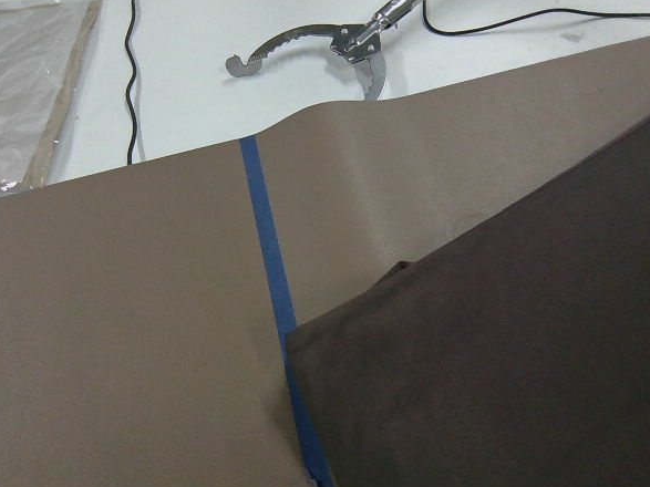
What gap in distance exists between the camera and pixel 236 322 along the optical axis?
0.851ft

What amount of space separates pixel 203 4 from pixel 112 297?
0.414 m

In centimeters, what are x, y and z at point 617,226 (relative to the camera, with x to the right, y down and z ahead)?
(14.3, -0.8, 25.0)

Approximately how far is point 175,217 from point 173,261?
0.096 feet

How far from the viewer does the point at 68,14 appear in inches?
22.70

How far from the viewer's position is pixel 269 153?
313 mm

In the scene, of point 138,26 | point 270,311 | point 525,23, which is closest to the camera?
point 270,311

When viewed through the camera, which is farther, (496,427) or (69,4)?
(69,4)

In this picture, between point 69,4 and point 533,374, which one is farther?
point 69,4

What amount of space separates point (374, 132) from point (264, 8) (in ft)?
1.048

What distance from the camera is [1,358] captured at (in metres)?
0.265

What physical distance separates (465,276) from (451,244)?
21 mm

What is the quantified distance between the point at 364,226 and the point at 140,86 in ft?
1.121

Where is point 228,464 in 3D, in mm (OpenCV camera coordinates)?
(-42, 97, 226)

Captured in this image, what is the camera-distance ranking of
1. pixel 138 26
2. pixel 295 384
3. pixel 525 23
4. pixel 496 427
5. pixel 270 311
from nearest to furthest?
pixel 496 427 → pixel 295 384 → pixel 270 311 → pixel 525 23 → pixel 138 26

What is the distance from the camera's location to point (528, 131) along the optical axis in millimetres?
301

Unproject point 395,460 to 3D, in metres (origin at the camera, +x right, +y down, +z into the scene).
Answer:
(0.029, 0.089, 0.210)

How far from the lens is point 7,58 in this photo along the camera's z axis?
549 millimetres

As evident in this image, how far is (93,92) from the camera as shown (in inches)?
20.31

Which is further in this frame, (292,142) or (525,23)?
(525,23)

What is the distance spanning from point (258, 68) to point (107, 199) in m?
0.248

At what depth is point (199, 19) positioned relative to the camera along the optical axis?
557 mm

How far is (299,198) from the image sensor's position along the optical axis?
29.4 centimetres
